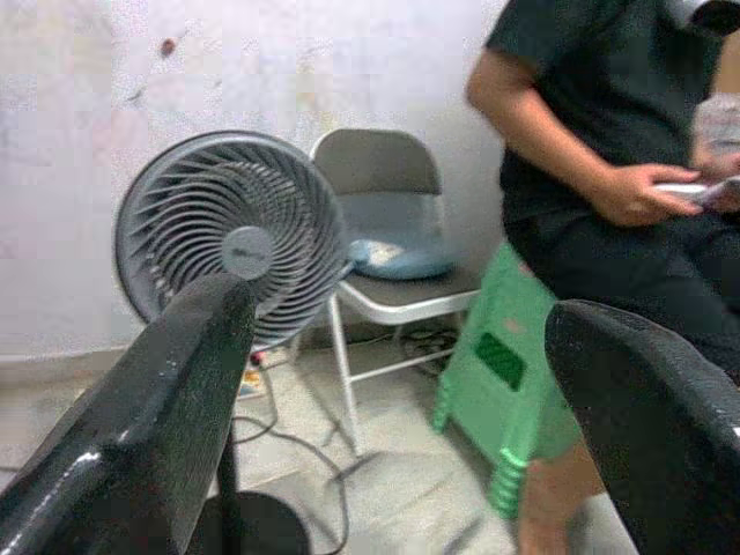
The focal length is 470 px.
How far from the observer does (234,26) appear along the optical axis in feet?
3.467

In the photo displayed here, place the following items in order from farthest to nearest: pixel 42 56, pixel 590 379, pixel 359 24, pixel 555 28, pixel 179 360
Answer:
pixel 359 24 → pixel 42 56 → pixel 555 28 → pixel 590 379 → pixel 179 360

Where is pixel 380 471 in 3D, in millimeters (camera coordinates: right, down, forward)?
(18, 442, 1052)

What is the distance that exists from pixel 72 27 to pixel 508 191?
0.927 m

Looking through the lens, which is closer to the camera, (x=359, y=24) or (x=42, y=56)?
(x=42, y=56)

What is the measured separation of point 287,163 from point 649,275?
1.821 ft

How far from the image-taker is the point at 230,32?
1.059 metres

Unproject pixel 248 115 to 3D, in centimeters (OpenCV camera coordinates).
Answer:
(-30.4, -38.7, 114.2)

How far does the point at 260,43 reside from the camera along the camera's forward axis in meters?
1.092

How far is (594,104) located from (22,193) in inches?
45.51

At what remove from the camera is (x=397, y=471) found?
1.058m

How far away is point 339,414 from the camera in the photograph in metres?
1.197

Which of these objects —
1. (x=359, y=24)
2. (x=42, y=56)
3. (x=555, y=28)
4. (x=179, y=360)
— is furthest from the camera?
(x=359, y=24)

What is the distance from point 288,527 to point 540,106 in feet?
2.862

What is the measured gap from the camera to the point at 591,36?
719mm

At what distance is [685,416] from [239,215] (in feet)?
1.668

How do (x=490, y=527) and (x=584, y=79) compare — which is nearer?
(x=584, y=79)

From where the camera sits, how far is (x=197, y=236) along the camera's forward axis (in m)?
0.506

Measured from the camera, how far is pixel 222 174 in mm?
508

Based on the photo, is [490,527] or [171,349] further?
[490,527]

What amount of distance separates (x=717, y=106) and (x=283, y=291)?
38.25 inches

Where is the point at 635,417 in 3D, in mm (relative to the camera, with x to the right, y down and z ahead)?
(41, 22, 73)

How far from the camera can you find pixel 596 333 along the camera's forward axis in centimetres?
8.5
